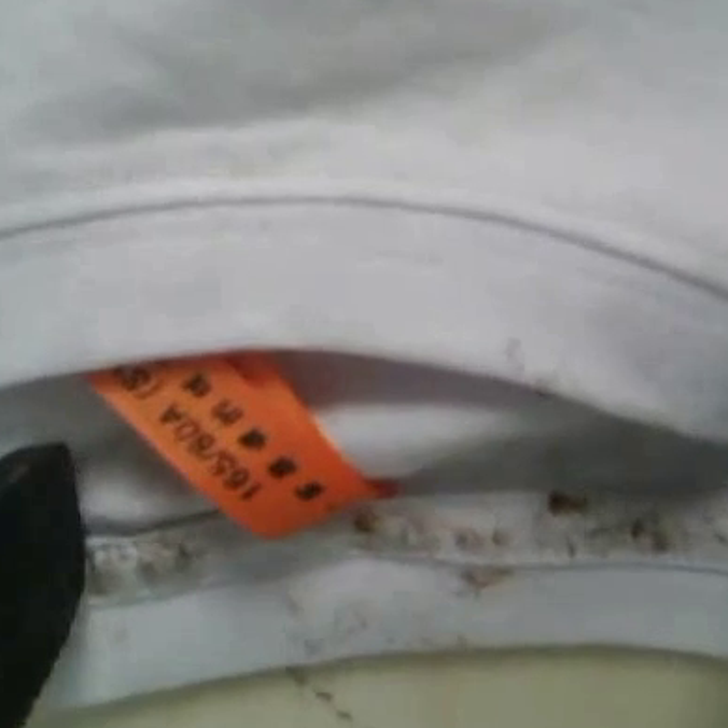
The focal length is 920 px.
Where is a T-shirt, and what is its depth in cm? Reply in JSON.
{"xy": [603, 174], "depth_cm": 11.1}
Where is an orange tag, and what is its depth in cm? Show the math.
Position in the image: (221, 417)
Edge pixels: (192, 482), (285, 385)
Size in pixels = √((285 - 192)² + (482 - 385)²) = 134 px
Physical size ≈ 1.7 cm
Distance from the camera = focal length · physical size / size in pixels = 920 · 1.7 / 134 = 11.7 cm
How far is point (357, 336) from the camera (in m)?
0.11
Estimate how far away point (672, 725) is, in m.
0.13
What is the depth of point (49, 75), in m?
0.11
